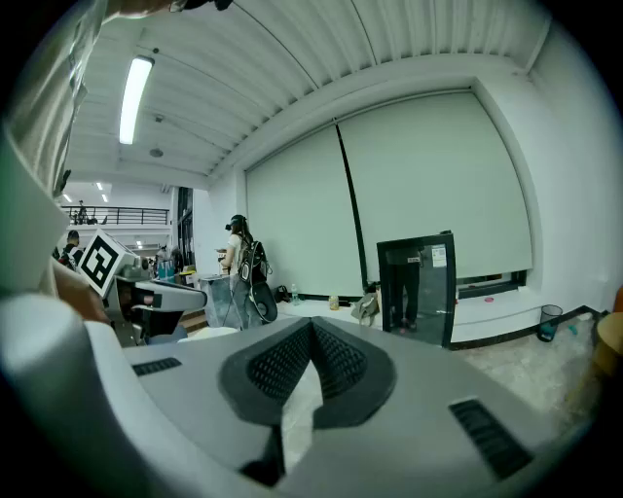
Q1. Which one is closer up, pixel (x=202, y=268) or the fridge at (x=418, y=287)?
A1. The fridge at (x=418, y=287) sits closer.

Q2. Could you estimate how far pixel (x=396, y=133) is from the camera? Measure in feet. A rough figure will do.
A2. Around 4 feet.

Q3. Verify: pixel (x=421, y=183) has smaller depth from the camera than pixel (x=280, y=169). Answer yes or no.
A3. yes

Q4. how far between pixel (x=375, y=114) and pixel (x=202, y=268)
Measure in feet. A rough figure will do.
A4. They're about 14 feet apart.

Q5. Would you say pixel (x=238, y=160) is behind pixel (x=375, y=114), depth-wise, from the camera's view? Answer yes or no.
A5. yes

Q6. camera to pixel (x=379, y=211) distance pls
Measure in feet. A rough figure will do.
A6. Somewhere near 4 feet.

